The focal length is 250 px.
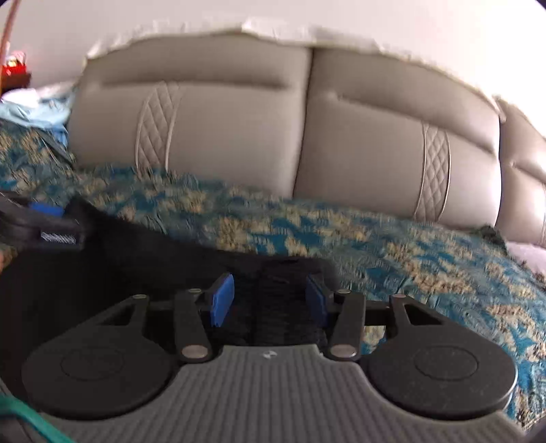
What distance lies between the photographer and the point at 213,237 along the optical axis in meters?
0.290

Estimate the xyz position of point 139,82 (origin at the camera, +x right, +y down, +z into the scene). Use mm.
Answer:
(-340, -349, 529)

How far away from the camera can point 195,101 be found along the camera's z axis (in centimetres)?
50.7

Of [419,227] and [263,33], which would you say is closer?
[419,227]

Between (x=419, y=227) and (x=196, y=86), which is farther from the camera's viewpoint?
(x=196, y=86)

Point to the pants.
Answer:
(154, 259)

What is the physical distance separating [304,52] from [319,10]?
0.563ft

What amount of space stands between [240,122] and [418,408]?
0.547 m

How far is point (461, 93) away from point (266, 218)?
0.652 meters

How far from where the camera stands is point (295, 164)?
21.41 inches

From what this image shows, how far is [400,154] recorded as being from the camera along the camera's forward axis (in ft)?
1.668

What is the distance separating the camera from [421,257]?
309 mm

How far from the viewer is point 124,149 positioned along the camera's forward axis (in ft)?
1.687

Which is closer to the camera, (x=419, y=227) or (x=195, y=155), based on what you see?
(x=419, y=227)

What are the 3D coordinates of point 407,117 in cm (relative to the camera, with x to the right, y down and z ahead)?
(33.0, -24.2, 52.1)

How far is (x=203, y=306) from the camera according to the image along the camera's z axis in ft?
0.280

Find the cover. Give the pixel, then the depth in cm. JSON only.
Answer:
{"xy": [392, 245], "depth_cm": 33.2}

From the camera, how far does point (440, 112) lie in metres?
0.509

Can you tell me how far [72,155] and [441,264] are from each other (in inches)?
32.67
